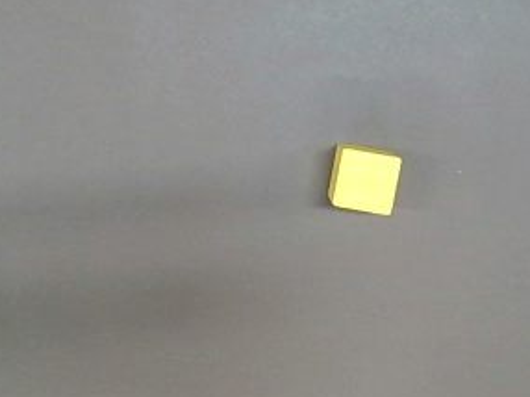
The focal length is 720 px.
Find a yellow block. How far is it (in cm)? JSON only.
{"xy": [364, 184], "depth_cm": 60.0}
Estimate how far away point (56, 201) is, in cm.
64.2
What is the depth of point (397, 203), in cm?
64.8
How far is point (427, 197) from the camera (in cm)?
64.8
